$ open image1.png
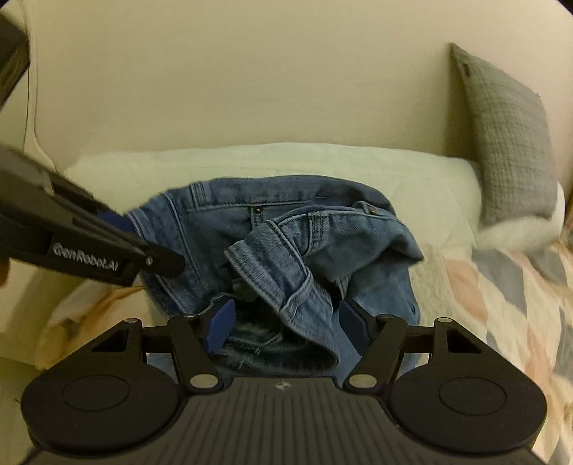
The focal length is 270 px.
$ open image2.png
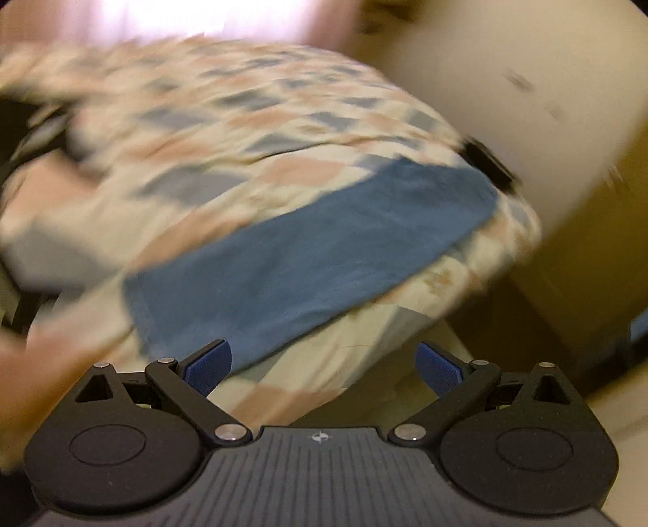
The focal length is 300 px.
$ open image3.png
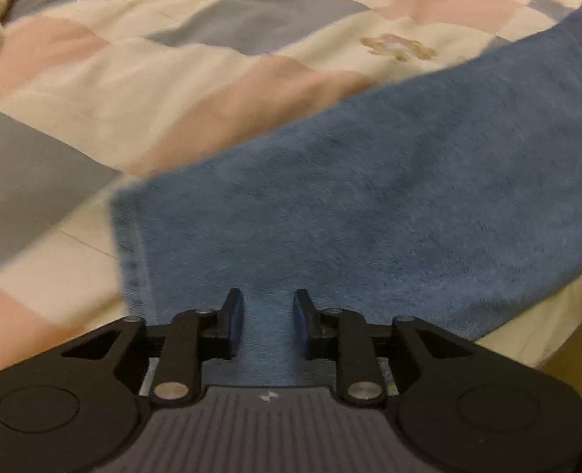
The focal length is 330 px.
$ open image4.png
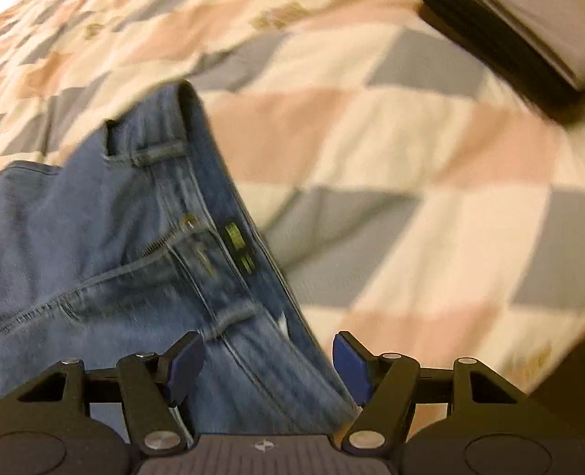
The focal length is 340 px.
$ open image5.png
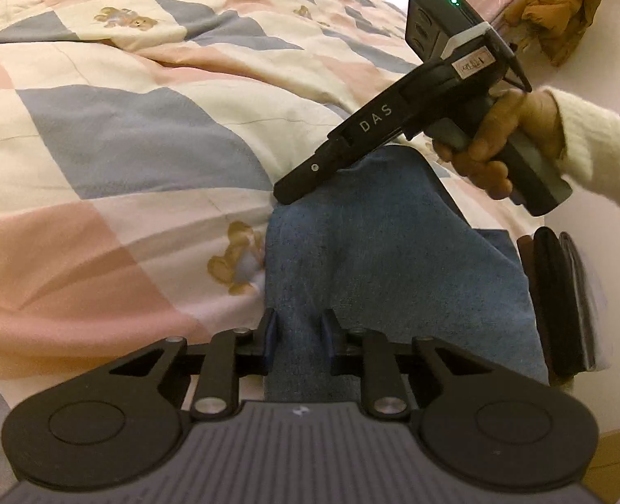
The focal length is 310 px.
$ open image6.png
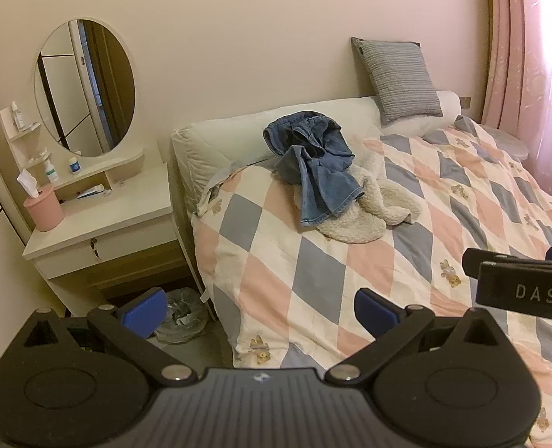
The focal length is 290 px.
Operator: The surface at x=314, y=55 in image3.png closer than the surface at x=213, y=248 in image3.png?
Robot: nope
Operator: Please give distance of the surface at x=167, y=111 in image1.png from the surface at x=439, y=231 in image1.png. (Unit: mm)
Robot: distance from the surface at x=167, y=111 in image1.png to the surface at x=439, y=231 in image1.png is roughly 530 millimetres
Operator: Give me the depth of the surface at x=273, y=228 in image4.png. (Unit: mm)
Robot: The estimated depth of the surface at x=273, y=228 in image4.png from the camera is 280 millimetres.
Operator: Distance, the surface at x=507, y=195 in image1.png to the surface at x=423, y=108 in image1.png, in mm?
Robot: Between the surface at x=507, y=195 in image1.png and the surface at x=423, y=108 in image1.png, the distance is 261 millimetres.
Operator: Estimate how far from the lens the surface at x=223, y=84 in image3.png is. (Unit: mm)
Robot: Relative to the camera, the surface at x=223, y=84 in image3.png sits at a depth of 222 millimetres.
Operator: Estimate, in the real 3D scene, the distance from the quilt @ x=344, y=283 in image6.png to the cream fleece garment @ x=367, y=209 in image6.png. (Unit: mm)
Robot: The quilt @ x=344, y=283 in image6.png and the cream fleece garment @ x=367, y=209 in image6.png are 212 millimetres apart.
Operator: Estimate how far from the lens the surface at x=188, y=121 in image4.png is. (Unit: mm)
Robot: The surface at x=188, y=121 in image4.png lies at roughly 299 millimetres from the camera.
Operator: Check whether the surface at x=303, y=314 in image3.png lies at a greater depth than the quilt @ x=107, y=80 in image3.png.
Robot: nope
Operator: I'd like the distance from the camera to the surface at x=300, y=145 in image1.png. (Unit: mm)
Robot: The depth of the surface at x=300, y=145 in image1.png is 414 millimetres.
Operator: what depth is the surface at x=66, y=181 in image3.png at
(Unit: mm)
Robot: The distance from the camera to the surface at x=66, y=181 in image3.png is 198 millimetres.
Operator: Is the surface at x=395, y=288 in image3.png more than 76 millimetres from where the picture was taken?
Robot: yep
